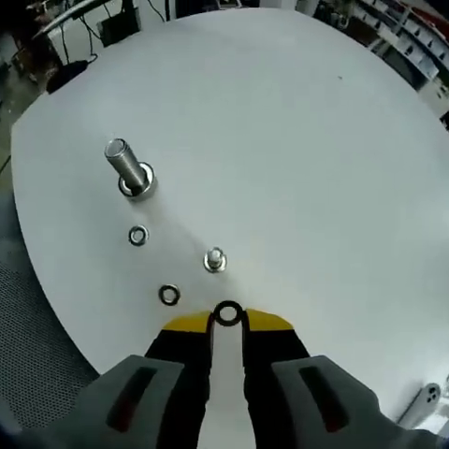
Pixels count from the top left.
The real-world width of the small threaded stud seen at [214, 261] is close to 20 millimetres.
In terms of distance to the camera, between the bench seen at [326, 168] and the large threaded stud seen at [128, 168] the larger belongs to the bench.
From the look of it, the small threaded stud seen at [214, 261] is 170 millimetres from the camera.
